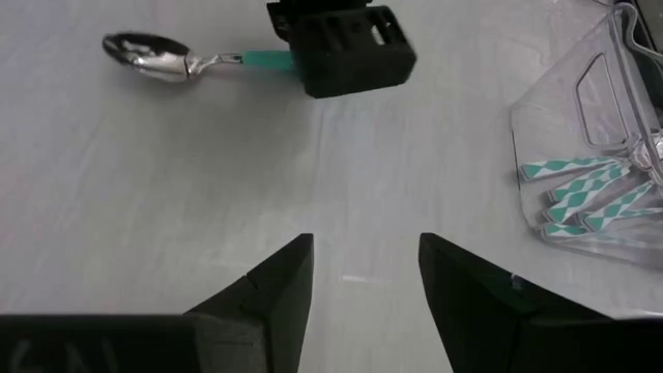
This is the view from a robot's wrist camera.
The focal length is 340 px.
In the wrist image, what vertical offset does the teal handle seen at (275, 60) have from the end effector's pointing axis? Nudge it 2.2 inches up.
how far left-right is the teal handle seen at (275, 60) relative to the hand Just about 2.1 inches left.
